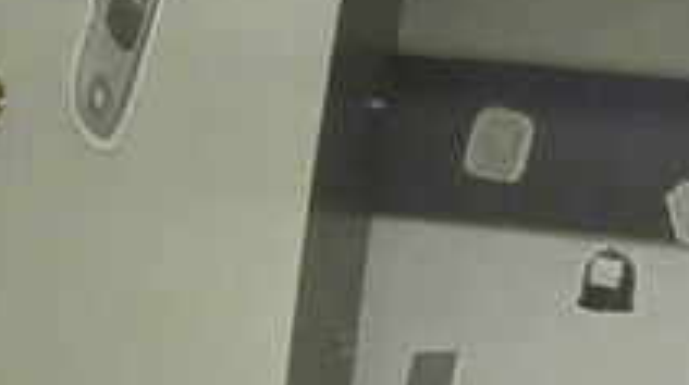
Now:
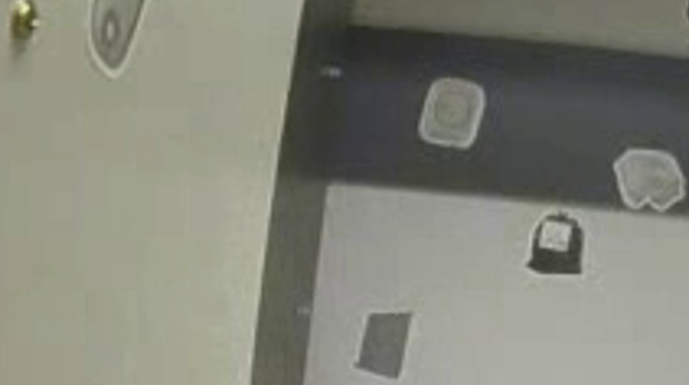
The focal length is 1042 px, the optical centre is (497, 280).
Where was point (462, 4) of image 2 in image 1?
[508, 31]
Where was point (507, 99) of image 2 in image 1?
[556, 129]
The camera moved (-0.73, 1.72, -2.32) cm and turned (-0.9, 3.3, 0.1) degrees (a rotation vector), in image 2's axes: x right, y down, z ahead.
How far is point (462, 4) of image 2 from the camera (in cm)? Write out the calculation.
In image 1: (508, 31)
Lens distortion: too large to triangulate
Estimated depth ≈ 71.2 cm
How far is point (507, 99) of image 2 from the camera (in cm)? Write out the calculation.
In image 1: (556, 129)
Lens distortion: too large to triangulate
Estimated depth ≈ 71.1 cm
